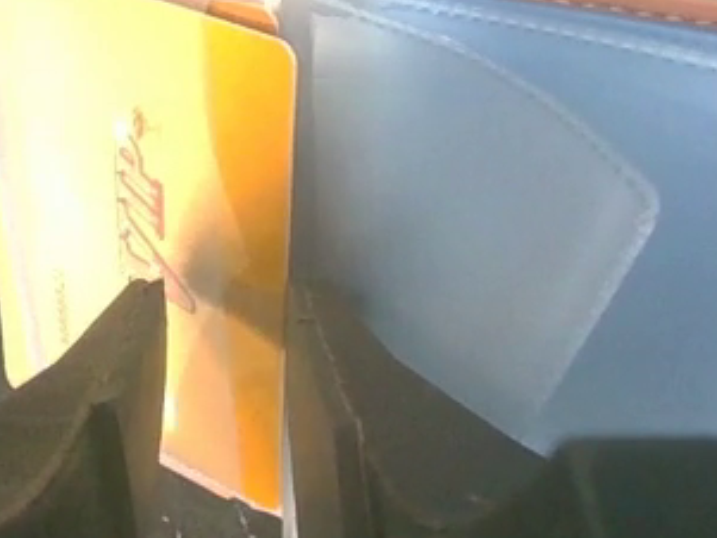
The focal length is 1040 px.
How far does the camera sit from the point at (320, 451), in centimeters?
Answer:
11.4 cm.
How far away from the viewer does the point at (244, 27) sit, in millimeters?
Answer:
134 mm.
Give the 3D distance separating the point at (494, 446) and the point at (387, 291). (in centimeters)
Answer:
6.4 cm.
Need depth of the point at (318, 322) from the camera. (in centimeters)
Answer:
12.3 cm.
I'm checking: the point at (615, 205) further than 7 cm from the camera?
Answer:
Yep.
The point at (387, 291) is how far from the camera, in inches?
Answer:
5.9 in.
